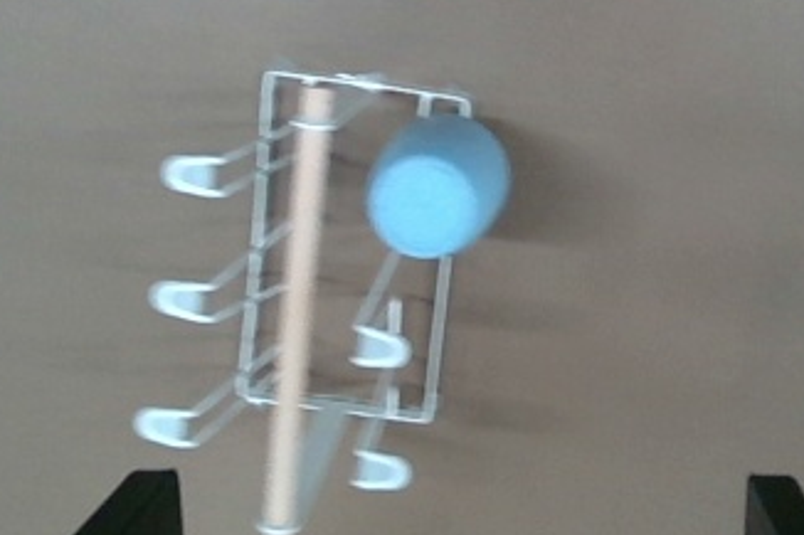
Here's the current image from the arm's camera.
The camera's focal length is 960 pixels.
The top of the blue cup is 6 inches above the table.
